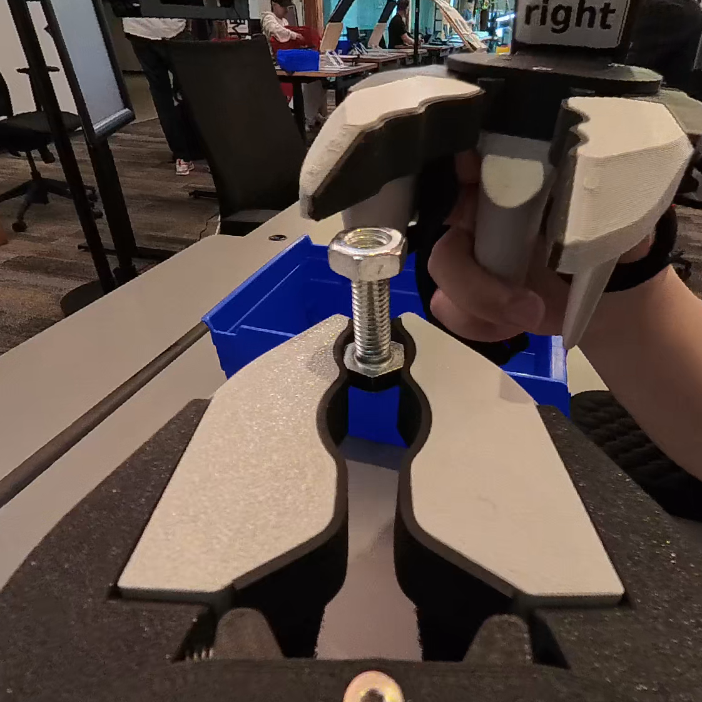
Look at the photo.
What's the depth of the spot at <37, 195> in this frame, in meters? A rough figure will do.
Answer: 3.15 meters
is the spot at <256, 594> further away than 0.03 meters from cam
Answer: yes
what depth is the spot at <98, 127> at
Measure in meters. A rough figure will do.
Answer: 0.85 meters
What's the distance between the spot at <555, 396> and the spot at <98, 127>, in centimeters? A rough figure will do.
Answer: 85 centimeters
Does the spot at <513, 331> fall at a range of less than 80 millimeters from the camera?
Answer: no
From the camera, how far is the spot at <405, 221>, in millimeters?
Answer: 164 millimeters
